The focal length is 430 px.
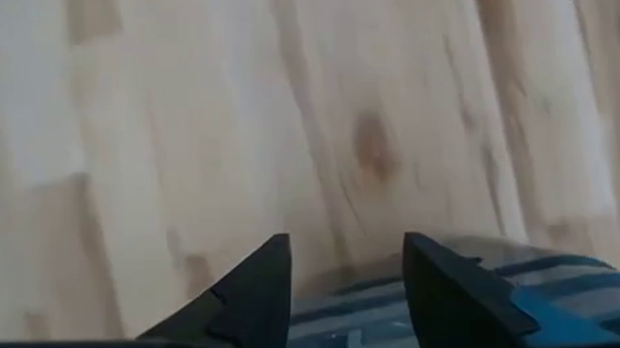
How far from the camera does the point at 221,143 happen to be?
224 mm

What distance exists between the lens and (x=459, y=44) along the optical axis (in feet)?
0.689

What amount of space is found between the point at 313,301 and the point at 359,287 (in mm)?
24

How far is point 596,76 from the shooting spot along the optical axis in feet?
0.670

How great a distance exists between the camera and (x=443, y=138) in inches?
8.36

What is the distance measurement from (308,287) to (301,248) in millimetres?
21

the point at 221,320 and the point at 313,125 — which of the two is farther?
the point at 313,125

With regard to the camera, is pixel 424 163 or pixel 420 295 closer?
pixel 420 295

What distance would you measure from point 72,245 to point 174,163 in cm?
7.4

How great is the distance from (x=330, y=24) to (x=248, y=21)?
0.137 feet

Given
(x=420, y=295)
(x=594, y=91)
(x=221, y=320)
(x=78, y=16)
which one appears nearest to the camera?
(x=221, y=320)

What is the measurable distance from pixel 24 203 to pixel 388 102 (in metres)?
0.204

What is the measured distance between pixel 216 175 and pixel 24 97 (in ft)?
0.380

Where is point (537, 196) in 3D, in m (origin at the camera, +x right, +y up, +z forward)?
(0.110, -0.011, 0.209)

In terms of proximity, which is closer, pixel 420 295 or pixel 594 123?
pixel 420 295

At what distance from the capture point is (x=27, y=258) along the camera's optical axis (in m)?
0.236

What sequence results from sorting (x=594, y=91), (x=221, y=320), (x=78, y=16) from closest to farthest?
(x=221, y=320), (x=594, y=91), (x=78, y=16)

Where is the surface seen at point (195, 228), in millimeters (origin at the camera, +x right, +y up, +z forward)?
(-60, -29, 227)

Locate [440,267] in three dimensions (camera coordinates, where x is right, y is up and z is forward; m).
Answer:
(0.026, -0.018, 0.085)

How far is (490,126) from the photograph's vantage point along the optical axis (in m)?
0.210

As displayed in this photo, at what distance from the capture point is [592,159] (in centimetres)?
20.6

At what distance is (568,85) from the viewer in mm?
206

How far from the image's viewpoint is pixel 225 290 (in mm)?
74
